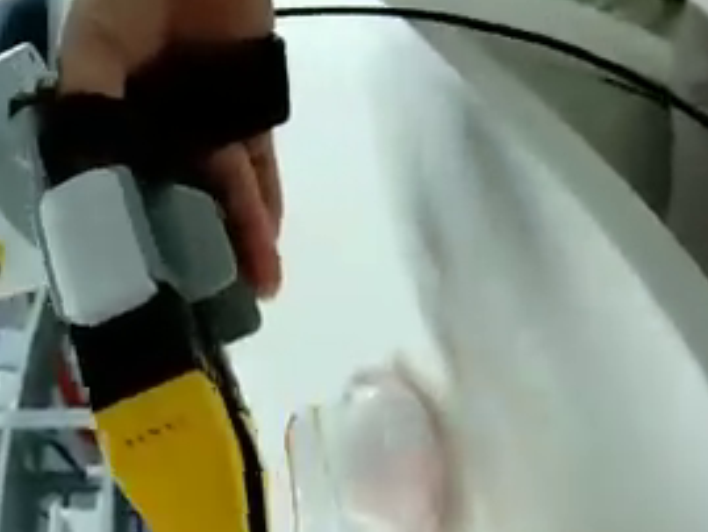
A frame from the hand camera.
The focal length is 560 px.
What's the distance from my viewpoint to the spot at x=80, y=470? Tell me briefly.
306.3cm.
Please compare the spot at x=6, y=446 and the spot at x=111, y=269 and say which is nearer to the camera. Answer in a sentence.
The closer one is the spot at x=111, y=269.
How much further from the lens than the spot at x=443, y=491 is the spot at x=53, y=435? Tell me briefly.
Around 290.4cm deeper.
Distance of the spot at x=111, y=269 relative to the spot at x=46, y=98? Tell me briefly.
Around 5.9cm, point to point.
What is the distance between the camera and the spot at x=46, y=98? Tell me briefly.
Somewhere near 12.8cm.
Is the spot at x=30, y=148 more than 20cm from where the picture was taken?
No
